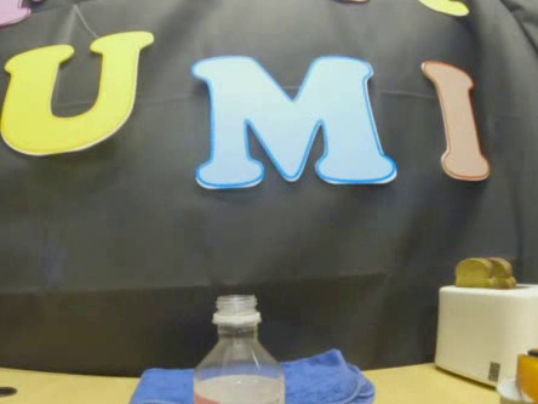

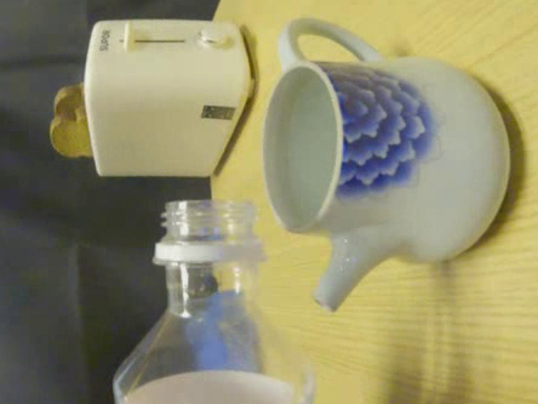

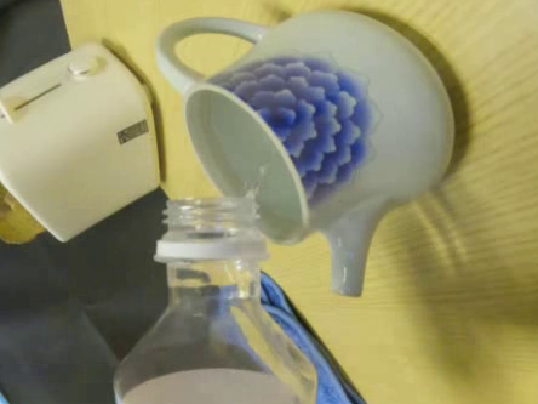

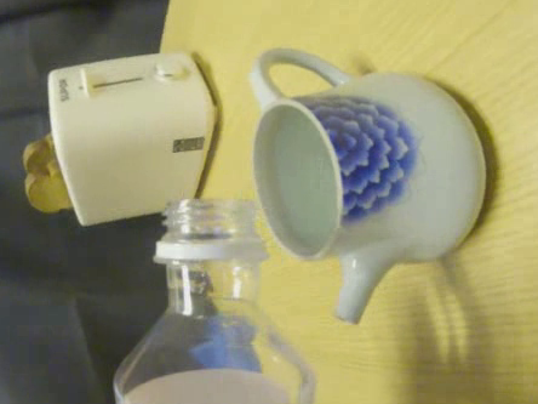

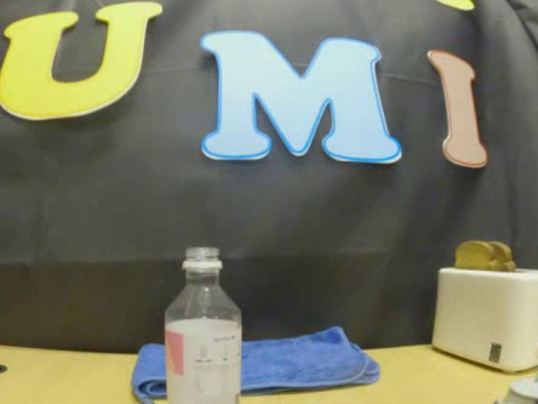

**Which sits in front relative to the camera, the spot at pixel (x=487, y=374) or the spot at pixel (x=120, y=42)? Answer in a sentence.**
Of the spot at pixel (x=487, y=374) and the spot at pixel (x=120, y=42), the shallower in depth is the spot at pixel (x=487, y=374).

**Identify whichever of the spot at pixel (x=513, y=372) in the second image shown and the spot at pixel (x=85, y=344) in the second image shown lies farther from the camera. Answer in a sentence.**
Measured from the camera, the farther of the spot at pixel (x=513, y=372) in the second image shown and the spot at pixel (x=85, y=344) in the second image shown is the spot at pixel (x=85, y=344) in the second image shown.

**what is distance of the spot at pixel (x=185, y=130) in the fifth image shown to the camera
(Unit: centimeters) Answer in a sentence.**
The estimated depth of the spot at pixel (x=185, y=130) in the fifth image shown from the camera is 66.4 cm.

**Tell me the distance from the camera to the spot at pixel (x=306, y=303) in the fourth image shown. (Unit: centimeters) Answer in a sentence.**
The distance from the camera to the spot at pixel (x=306, y=303) in the fourth image shown is 27.8 cm.

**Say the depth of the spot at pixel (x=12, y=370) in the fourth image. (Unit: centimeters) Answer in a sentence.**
Relative to the camera, the spot at pixel (x=12, y=370) in the fourth image sits at a depth of 37.6 cm.

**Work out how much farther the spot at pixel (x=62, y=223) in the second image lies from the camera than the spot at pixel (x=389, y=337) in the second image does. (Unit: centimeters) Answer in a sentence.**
The distance from the camera to the spot at pixel (x=62, y=223) in the second image exceeds that to the spot at pixel (x=389, y=337) in the second image by 28.4 cm.

